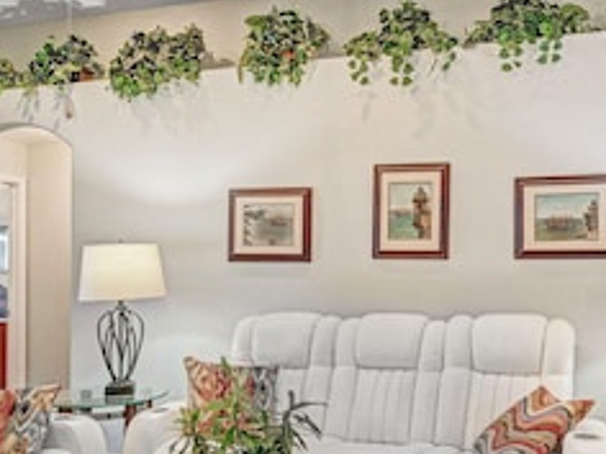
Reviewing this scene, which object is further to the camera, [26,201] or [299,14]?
[26,201]

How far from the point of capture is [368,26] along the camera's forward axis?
4.56m

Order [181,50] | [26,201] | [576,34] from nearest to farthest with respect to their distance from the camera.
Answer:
[576,34] → [181,50] → [26,201]

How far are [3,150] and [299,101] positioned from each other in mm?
3245

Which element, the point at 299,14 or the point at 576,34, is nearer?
the point at 576,34

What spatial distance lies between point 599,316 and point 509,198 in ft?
2.54

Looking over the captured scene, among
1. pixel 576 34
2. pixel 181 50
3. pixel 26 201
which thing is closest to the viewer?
pixel 576 34

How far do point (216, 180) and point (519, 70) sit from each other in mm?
1881

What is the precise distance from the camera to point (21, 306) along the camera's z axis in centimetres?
661

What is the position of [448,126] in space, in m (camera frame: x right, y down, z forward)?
(0.82, -0.55, 3.98)

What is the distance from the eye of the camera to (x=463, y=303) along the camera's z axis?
3914 mm

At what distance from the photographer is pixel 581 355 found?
12.0 ft

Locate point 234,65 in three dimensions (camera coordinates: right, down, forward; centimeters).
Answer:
(-41, -101, 469)

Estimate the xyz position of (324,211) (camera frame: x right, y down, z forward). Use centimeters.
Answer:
(15, -8, 423)

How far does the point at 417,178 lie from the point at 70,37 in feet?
8.14

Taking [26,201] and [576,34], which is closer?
[576,34]

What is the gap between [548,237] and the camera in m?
3.74

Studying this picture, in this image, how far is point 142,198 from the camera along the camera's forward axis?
4669 millimetres

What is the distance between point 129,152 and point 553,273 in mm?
2682

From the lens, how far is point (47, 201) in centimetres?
672

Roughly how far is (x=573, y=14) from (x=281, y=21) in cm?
163

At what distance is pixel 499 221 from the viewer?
3857 millimetres

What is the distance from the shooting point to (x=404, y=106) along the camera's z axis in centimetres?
407
